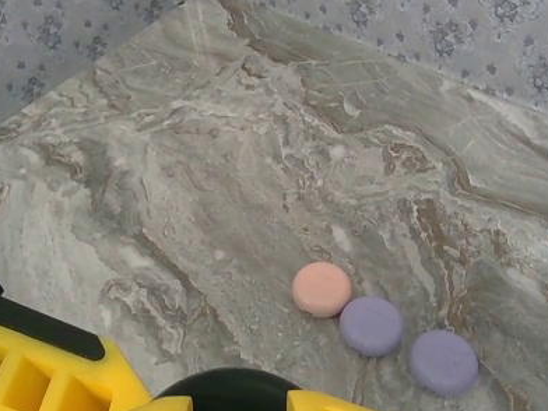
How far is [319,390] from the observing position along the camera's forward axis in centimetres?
42.2

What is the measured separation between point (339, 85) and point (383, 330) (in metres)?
0.326

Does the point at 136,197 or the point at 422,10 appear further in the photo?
the point at 422,10

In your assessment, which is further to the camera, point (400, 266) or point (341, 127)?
point (341, 127)

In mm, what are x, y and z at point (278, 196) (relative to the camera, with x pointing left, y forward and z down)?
(-4, 550, -9)

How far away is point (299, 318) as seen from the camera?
0.463 m

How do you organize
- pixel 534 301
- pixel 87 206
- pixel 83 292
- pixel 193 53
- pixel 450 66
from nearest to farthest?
pixel 534 301 → pixel 83 292 → pixel 87 206 → pixel 450 66 → pixel 193 53

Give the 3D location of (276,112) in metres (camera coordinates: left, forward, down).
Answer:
(-0.002, 0.632, -0.107)

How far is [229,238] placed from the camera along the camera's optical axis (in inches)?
20.52

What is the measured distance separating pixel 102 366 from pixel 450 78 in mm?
617

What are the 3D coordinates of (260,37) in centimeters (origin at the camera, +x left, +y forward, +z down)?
(1.9, 73.1, -22.4)

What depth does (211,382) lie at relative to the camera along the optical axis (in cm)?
10.4

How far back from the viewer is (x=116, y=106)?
66.2 cm

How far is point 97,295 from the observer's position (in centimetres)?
48.9

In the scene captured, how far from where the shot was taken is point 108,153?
611 millimetres

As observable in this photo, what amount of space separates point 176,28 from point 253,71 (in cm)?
16.0

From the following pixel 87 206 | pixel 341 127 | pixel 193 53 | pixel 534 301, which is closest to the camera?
pixel 534 301

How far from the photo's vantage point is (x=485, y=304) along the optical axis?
0.459 metres

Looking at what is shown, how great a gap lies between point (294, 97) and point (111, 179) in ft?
0.761

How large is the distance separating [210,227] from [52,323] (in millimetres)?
411

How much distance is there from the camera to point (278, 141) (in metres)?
0.599

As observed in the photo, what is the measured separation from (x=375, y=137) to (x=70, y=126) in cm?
35.8

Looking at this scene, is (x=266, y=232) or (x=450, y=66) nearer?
(x=266, y=232)
